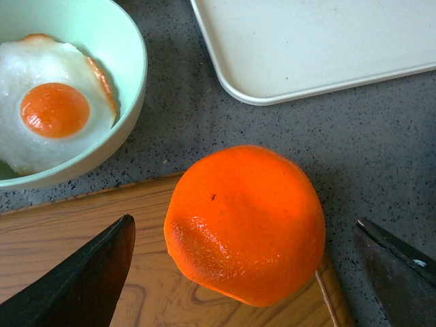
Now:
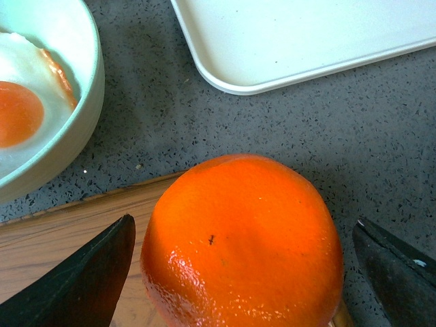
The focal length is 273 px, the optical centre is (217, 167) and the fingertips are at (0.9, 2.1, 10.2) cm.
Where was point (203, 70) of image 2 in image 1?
[223, 81]
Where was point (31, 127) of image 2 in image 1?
[80, 122]
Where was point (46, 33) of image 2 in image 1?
[95, 44]
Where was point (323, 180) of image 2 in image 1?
[324, 182]
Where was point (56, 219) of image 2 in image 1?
[97, 201]
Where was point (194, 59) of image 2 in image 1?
[216, 72]
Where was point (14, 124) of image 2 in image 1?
[67, 119]
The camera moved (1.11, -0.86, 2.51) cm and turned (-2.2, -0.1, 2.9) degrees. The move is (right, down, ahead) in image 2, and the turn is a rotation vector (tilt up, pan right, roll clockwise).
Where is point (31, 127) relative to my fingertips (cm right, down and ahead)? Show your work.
Match in image 1: (80, 122)
Lens distortion: small
Without the rotation = (80, 122) rotated by (2.2, 0.1, -2.9) degrees = (77, 118)
Disparity in x = 77 − 31 = 46 px
Pixels from centre = 77 − 217 = -140 px
Depth = (focal length × move right − pixels from centre × move ahead) ÷ disparity = (273 × 1.11 − (-140) × 2.51) ÷ 46 = (303.03 − (-351.4)) ÷ 46 = 654.43 ÷ 46 = 14.2 cm
Right of the camera = (x − centre x) × depth ÷ focal length = (31 − 217) × 14.2 ÷ 273 = -9.7 cm
Down from the camera = (y − centre y) × depth ÷ focal length = (127 − 167) × 14.2 ÷ 273 = -2.1 cm
Offset = (right, down, depth) − fingertips = (-9.7, -2.1, 14.2) − (0.9, 2.1, 10.2) = (-10.6, -4.2, 4.0) cm
If I closed now, would that point be between the fingertips? no
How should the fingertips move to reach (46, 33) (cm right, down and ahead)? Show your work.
Match in image 1: (95, 44)
Lens distortion: small
Without the rotation = (95, 44) rotated by (2.2, 0.1, -2.9) degrees = (87, 38)
Disparity in x = 87 − 46 = 41 px
Pixels from centre = 87 − 217 = -130 px
Depth = (focal length × move right − pixels from centre × move ahead) ÷ disparity = (273 × 1.11 − (-130) × 2.51) ÷ 41 = (303.03 − (-326.3)) ÷ 41 = 629.33 ÷ 41 = 15.3 cm
Right of the camera = (x − centre x) × depth ÷ focal length = (46 − 217) × 15.3 ÷ 273 = -9.6 cm
Down from the camera = (y − centre y) × depth ÷ focal length = (33 − 167) × 15.3 ÷ 273 = -7.5 cm
Offset = (right, down, depth) − fingertips = (-9.6, -7.5, 15.3) − (0.9, 2.1, 10.2) = (-10.5, -9.6, 5.1) cm
If I closed now, would that point be between the fingertips? no
